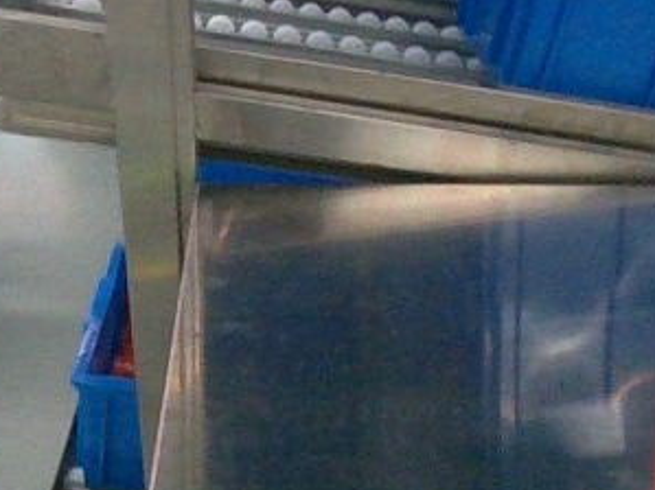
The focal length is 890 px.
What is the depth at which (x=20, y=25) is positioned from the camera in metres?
0.720

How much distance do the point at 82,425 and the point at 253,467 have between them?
678 mm

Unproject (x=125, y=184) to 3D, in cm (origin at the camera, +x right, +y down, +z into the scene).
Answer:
(-16.9, -5.0, 73.4)

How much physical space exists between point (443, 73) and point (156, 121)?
361mm

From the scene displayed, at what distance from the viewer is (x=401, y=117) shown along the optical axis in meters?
0.772

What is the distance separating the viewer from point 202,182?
78.4 centimetres

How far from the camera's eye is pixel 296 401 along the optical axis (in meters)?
0.465

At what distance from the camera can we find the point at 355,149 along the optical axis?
76.3 cm

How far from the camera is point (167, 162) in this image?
73.9 centimetres

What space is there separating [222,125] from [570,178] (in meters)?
0.307

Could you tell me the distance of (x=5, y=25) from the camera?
2.359 ft

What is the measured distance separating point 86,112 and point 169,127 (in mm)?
88

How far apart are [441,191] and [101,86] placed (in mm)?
297

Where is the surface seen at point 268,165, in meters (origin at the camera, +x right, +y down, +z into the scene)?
(-0.052, -0.069, 0.770)

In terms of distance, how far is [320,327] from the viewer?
1.774 feet

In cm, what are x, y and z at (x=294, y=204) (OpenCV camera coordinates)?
(-2.7, -3.2, 70.6)

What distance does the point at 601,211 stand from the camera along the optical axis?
2.377 ft

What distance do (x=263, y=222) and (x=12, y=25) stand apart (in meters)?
0.268
